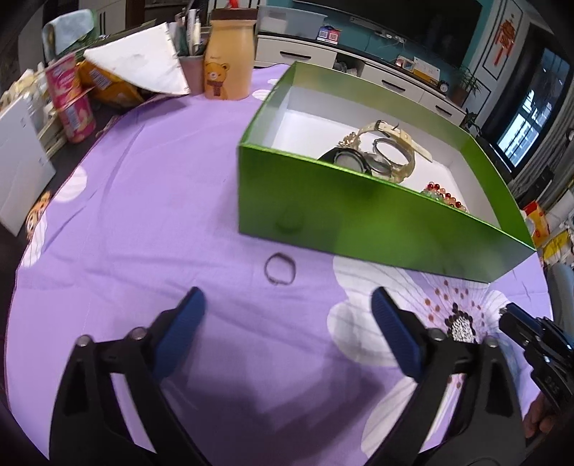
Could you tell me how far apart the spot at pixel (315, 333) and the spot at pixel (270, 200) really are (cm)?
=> 8.2 centimetres.
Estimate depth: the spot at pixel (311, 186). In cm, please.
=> 10.5 centimetres.
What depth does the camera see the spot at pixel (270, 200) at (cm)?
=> 11.7 centimetres.
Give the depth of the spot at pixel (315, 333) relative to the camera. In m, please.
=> 0.121 metres.
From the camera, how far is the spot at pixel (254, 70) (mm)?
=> 349 millimetres.
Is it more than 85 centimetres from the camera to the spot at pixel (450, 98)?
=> Yep.
